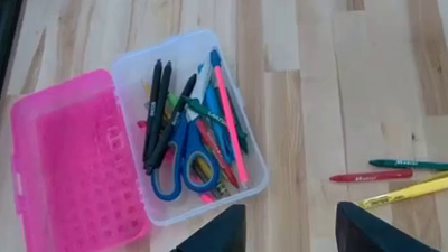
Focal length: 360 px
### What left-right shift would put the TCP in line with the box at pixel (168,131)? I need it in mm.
I'd say 114 millimeters left.

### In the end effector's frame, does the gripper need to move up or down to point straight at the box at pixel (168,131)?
Shift down.

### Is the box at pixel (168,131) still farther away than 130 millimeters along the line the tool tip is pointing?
yes

